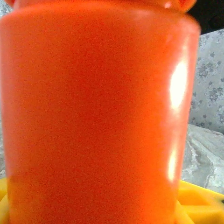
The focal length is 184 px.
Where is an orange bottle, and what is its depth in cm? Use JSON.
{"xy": [93, 116], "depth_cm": 4.3}
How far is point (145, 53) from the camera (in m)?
0.04
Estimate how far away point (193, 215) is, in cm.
5.6
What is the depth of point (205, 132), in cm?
55.1
